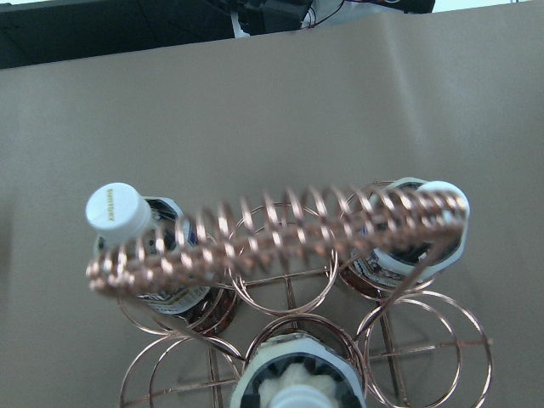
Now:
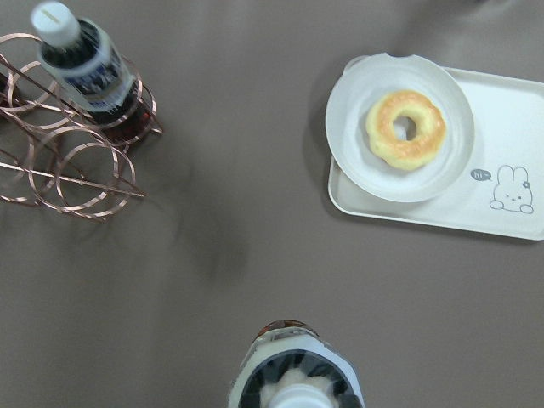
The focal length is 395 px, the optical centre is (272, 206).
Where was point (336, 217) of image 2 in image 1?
out of view
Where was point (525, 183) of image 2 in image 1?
out of view
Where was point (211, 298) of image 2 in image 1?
out of view
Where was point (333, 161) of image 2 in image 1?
out of view
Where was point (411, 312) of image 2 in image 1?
out of view
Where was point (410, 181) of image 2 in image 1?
out of view
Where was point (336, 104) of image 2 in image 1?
out of view
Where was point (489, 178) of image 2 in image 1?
out of view
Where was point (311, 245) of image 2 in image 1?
out of view
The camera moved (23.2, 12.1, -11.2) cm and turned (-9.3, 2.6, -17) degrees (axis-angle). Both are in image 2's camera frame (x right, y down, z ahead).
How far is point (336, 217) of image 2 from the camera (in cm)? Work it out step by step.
In image 1: out of view, so can't triangulate
Depth ≈ 53.0 cm
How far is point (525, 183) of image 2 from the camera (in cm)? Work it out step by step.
In image 1: out of view, so can't triangulate
Depth ≈ 55.5 cm
